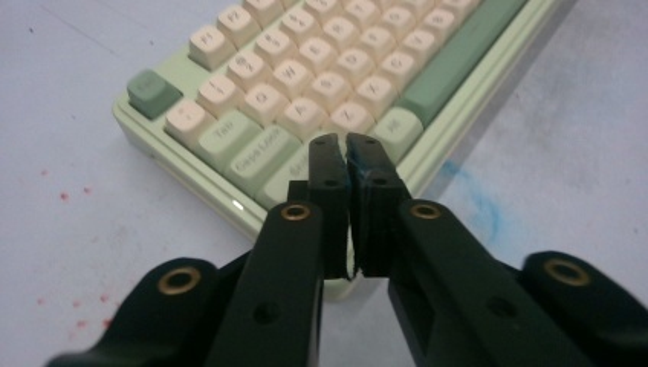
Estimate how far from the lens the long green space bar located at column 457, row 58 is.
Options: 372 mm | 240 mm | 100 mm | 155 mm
155 mm
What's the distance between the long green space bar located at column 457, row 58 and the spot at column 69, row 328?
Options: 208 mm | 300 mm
208 mm
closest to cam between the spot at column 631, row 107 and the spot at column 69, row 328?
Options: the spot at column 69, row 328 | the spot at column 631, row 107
the spot at column 69, row 328
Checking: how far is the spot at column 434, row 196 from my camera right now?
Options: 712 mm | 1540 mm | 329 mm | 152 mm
152 mm
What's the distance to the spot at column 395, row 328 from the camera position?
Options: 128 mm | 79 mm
128 mm
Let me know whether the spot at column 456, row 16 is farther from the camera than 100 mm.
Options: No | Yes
Yes
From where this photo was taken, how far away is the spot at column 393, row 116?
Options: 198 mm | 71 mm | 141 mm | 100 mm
141 mm
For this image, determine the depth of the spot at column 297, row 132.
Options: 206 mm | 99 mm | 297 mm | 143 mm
143 mm
